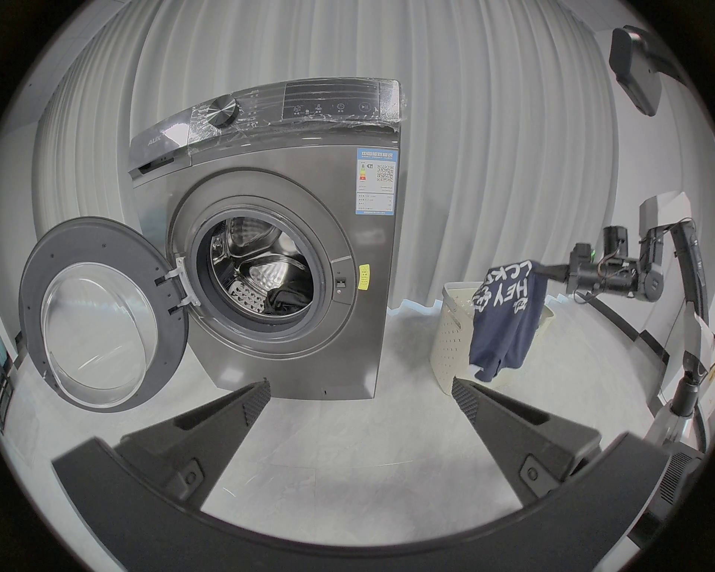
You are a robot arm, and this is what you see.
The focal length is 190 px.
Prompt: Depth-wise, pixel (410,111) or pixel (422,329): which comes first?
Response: Pixel (410,111)

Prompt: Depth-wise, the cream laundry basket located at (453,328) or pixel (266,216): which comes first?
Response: Pixel (266,216)

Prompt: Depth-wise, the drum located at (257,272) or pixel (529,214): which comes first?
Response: The drum located at (257,272)

